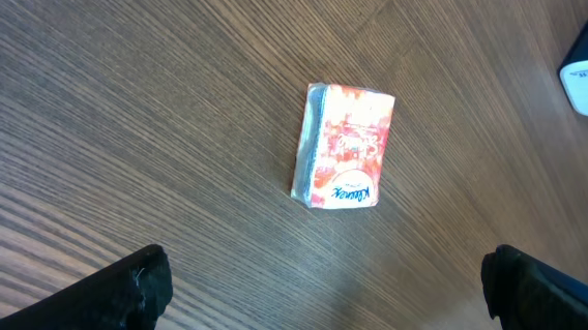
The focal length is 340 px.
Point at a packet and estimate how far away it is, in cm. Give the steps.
Location: (346, 124)
Edges: (332, 208), (352, 87)
Size in the image = sqrt((352 - 332)^2 + (208 - 87)^2) = 123 px
Actual size ≈ 7.4 cm
Distance = focal length * actual size / size in the image = 340 * 7.4 / 123 = 20.5 cm
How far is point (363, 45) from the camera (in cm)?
22.8
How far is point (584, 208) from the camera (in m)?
0.448
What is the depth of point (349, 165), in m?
0.205
